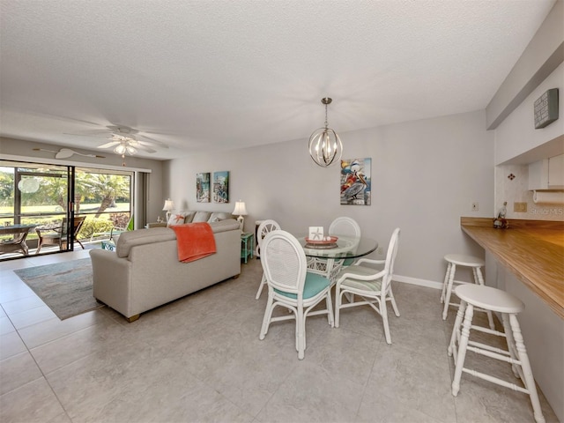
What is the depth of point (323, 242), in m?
2.44
